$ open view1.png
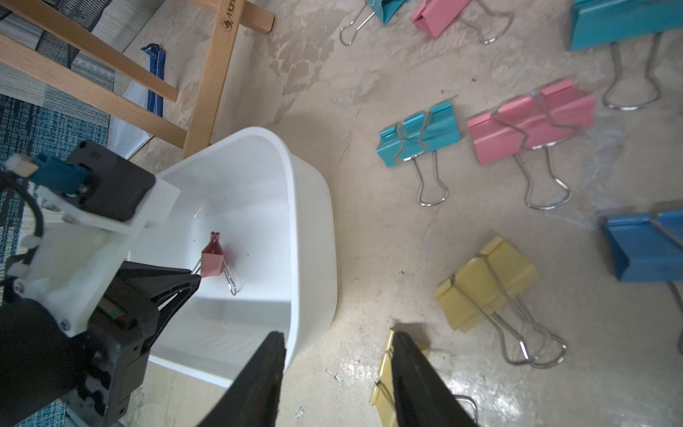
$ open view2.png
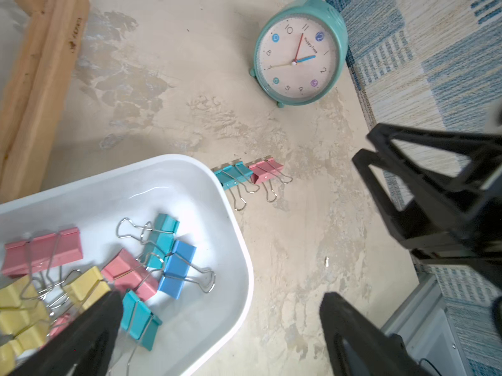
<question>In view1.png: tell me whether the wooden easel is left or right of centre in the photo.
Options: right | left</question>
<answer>left</answer>
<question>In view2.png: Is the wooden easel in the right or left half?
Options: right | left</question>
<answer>left</answer>
